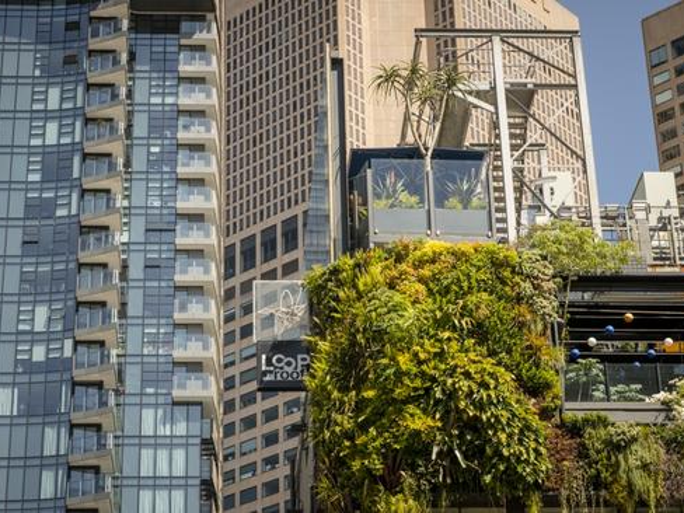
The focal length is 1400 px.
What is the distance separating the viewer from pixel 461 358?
3132 cm

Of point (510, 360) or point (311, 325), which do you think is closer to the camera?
point (510, 360)

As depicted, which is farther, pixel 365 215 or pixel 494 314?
pixel 365 215

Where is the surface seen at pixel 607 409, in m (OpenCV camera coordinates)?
(6.05, 3.50, 31.99)

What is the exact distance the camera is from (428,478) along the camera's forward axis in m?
30.4

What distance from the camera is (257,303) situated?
147 feet

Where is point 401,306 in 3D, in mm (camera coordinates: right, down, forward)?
(1378, 1151, 32420)

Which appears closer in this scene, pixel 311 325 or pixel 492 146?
pixel 311 325

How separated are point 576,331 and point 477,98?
14.3 m

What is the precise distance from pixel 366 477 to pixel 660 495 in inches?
252

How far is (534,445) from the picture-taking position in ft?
101

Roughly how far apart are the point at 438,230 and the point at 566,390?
7474 millimetres

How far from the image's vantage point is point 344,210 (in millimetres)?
41127

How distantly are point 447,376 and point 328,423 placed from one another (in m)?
3.05

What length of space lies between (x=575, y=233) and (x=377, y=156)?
7.83 m

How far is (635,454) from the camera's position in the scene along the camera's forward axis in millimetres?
30668

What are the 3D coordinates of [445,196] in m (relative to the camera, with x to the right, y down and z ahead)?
(2.87, -1.66, 39.03)

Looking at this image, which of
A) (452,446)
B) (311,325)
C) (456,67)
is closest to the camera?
(452,446)

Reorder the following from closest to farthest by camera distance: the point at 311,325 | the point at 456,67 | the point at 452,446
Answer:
the point at 452,446 < the point at 311,325 < the point at 456,67

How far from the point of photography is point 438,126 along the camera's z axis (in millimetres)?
42153

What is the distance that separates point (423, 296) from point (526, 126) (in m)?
17.5

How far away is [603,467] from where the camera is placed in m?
30.8

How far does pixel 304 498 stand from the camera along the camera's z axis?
160 feet
